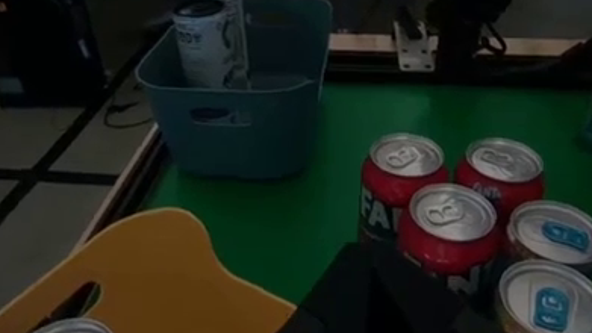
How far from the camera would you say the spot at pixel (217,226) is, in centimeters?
Around 48.5 centimeters
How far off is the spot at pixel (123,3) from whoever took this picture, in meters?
Around 3.576 meters
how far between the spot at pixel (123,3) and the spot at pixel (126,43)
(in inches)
Around 27.6 inches
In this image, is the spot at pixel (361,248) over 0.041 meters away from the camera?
Yes
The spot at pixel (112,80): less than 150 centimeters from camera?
No
